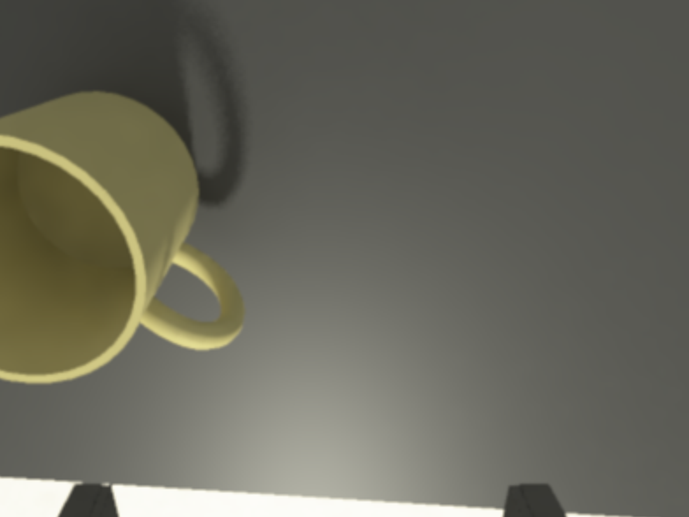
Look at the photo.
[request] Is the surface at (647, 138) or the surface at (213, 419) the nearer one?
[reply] surface at (647, 138)
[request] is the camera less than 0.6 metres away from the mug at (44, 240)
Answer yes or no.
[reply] yes
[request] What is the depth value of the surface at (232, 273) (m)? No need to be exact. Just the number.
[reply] 0.27
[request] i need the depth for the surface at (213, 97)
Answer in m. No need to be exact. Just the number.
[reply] 0.23
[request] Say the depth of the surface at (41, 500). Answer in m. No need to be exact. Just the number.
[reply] 1.18
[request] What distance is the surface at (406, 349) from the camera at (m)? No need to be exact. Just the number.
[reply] 0.29
